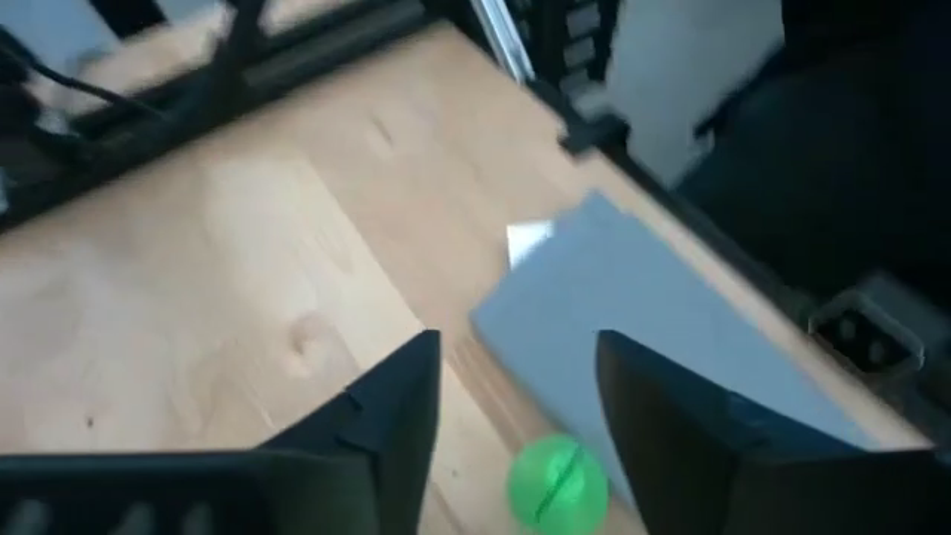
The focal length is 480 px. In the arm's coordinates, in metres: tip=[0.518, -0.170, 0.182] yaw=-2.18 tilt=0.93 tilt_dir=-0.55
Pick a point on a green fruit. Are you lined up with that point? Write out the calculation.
Green fruit: pixel (559, 495)
Going straight down, the gripper lands at: (524, 472)
Offset right in the image ≈ 0.014 m
Offset up in the image ≈ -0.012 m
Image right, in the arm's axes = (cos(yaw), sin(yaw)) = (cos(-2.18), sin(-2.18)) = (-0.572, -0.820)
Image up, in the arm's axes = (-sin(yaw), cos(yaw)) = (0.820, -0.572)
Move = offset right · image right + offset up · image up = 0.014 · (-0.572, -0.820) + (-0.012) · (0.820, -0.572) = (-0.018, -0.005) m
Goal = tip + move = (0.518, -0.170) + (-0.018, -0.005) = (0.500, -0.175) m
Length of the move = √((-0.018)² + (-0.005)²) = 0.019 m
Lined up (within 0.02 m)? 0.019 < 0.02, so yes
